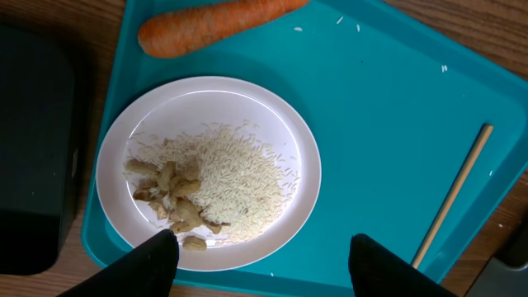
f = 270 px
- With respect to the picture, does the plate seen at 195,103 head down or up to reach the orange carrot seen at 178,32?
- up
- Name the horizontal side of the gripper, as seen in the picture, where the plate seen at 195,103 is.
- left
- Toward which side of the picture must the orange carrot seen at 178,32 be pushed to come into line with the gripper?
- right
